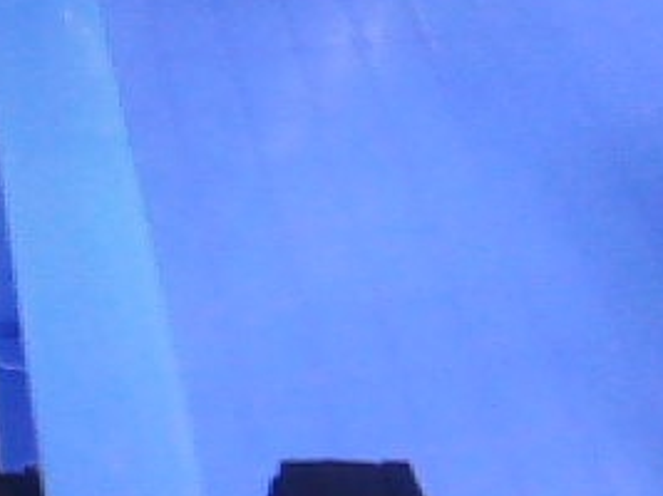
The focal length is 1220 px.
The scene depth at the blue bin seen at (448, 147) is 354 mm.
The straight-line distance between the blue bin seen at (448, 147) and the point at (192, 338) is 99 mm.
Of the point at (192, 338) and the point at (63, 308), the lower depth value goes to the point at (63, 308).
The camera sees the point at (545, 256) at a depth of 339 mm.
